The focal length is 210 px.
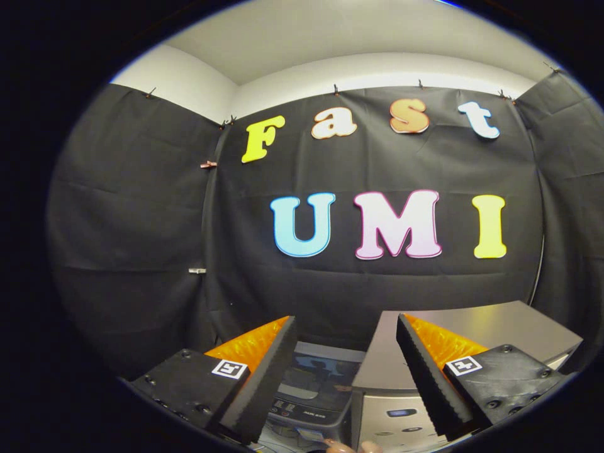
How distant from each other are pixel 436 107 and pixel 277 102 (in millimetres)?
1043

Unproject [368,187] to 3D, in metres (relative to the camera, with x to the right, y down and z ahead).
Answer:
(0.269, -0.190, 0.808)

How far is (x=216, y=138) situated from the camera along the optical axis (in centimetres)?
126.0

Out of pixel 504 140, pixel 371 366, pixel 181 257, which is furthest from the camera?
pixel 181 257

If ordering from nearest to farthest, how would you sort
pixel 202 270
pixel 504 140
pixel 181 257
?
pixel 504 140
pixel 181 257
pixel 202 270

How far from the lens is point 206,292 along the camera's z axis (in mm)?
1084

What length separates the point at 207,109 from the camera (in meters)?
1.322

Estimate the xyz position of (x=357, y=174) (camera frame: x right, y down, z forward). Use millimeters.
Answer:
(227, -258, 835)

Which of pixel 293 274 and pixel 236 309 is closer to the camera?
pixel 293 274

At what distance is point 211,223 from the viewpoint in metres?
1.158

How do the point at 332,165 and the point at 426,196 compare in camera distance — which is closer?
the point at 426,196

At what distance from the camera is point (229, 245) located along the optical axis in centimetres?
112.0

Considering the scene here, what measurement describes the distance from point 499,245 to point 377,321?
25.21 inches

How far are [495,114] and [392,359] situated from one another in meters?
1.249

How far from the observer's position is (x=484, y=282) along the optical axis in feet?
1.788

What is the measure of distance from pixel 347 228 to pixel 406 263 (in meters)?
0.288

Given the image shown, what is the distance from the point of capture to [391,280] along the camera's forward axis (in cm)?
72.9

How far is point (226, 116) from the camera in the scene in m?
1.502

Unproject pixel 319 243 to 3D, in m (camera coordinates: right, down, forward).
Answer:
(0.073, 0.082, 0.880)

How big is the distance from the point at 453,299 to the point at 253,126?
1.528 metres

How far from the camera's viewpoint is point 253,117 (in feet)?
3.903

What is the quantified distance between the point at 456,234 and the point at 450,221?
0.066m

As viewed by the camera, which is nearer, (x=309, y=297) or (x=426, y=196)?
(x=426, y=196)
